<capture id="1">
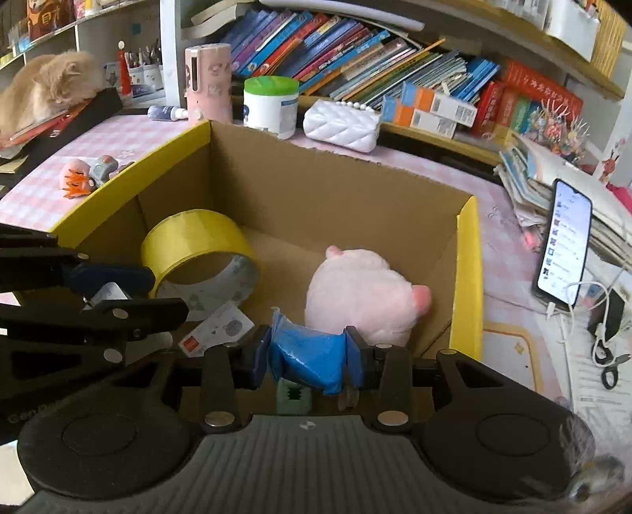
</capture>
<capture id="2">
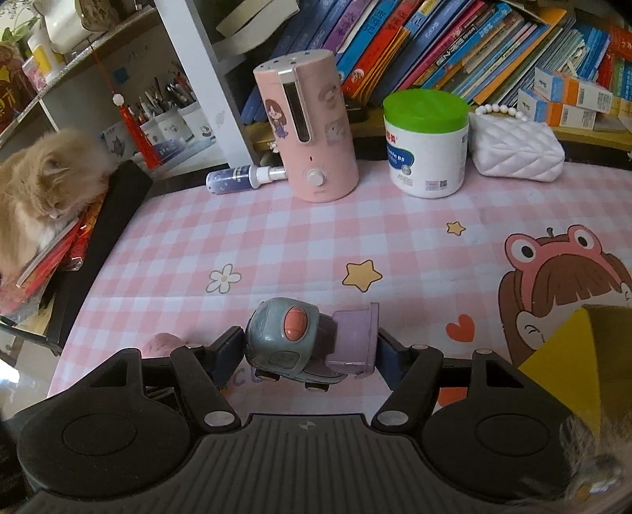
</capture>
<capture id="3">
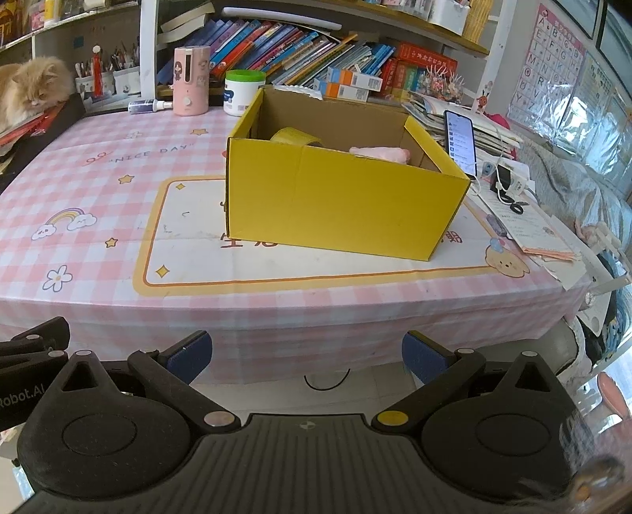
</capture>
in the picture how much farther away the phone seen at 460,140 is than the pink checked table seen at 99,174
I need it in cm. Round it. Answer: About 16 centimetres
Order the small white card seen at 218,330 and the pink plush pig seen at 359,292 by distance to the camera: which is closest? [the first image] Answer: The pink plush pig
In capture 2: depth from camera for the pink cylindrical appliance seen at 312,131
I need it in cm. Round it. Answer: About 27 centimetres
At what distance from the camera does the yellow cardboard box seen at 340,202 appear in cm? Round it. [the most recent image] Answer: About 28 centimetres
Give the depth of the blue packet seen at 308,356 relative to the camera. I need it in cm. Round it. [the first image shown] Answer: About 12 centimetres
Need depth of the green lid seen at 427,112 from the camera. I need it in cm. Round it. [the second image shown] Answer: About 24 centimetres
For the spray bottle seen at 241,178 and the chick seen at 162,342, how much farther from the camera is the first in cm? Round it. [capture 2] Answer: About 16 centimetres
